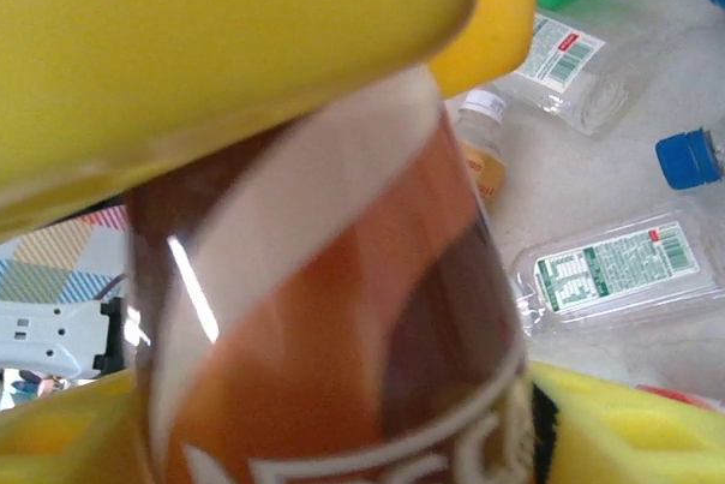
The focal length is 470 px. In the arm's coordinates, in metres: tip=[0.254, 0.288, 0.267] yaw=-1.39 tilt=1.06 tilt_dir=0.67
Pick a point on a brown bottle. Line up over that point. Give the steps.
Brown bottle: at (353, 400)
Where the gripper would land: (627, 404)
Gap right in the image ≈ 0.027 m, after correcting for the viewing angle (in raw pixels, the point is left of the landing spot)
Gap up in the image ≈ -0.004 m
Image right, in the arm's axes = (cos(yaw), sin(yaw)) = (cos(-1.39), sin(-1.39)) = (0.180, -0.984)
Image up, in the arm's axes = (-sin(yaw), cos(yaw)) = (0.984, 0.180)
Move = gap right × image right + gap up × image up = 0.027 × (0.180, -0.984) + (-0.004) × (0.984, 0.180) = (0.001, -0.027) m
Goal = tip + move = (0.254, 0.288) + (0.001, -0.027) = (0.255, 0.261) m
Length of the move = √(0.001² + (-0.027)²) = 0.027 m
Already lined up (within 0.02 m)? 0.027 ≥ 0.02, so no
